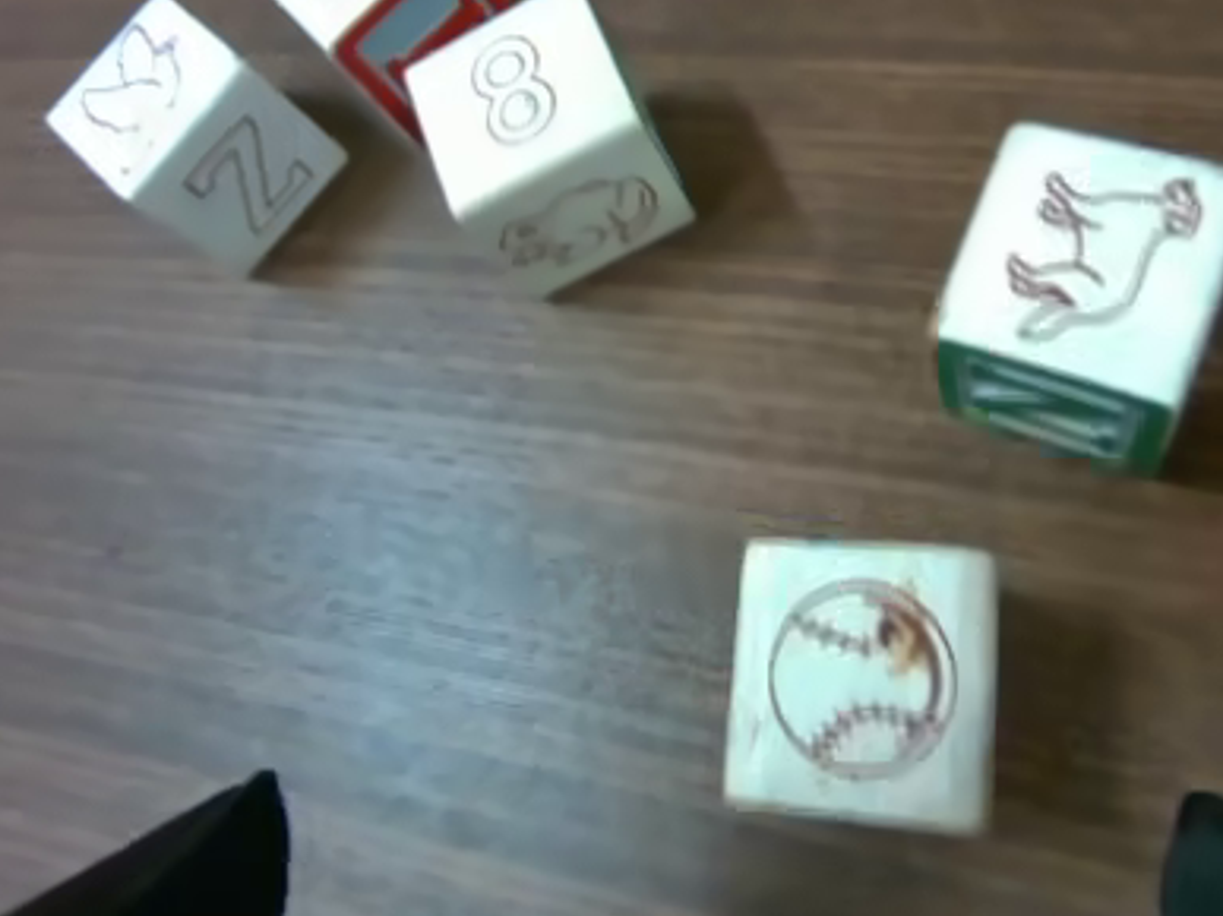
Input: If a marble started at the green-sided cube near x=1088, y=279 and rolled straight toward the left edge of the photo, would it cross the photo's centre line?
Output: yes
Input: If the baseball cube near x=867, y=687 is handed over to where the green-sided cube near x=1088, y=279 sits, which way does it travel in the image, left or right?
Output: right
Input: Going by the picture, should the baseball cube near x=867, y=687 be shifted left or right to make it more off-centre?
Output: right
